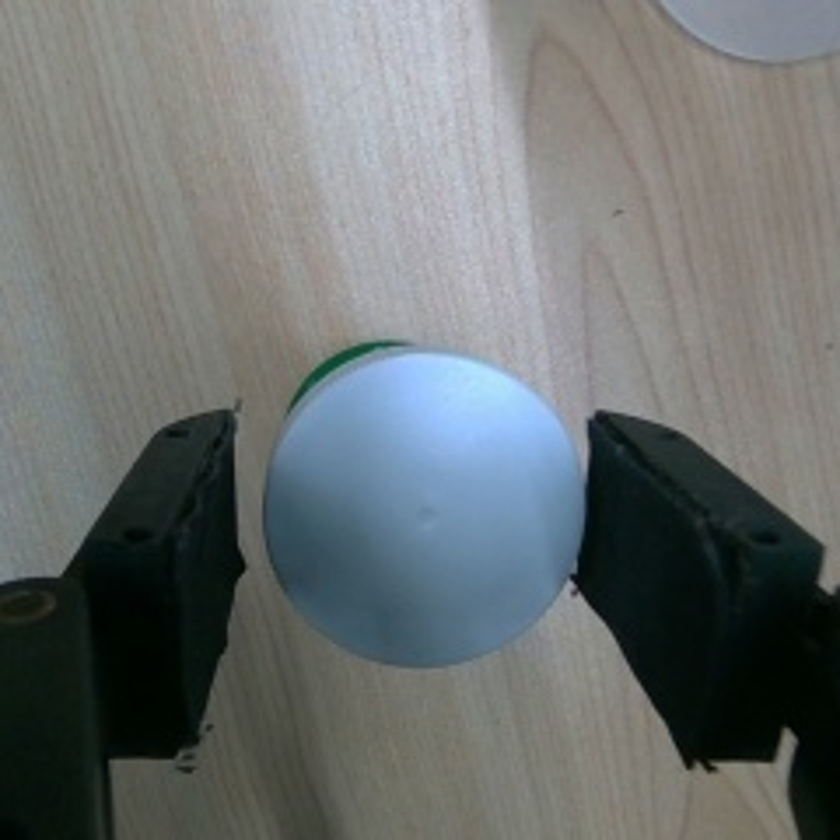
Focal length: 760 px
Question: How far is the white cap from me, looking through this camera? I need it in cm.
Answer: The z-distance from the camera to the white cap is 8.5 centimetres.

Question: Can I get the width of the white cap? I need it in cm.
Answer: To grasp the white cap, the gripper must open about 3.7 centimetres.

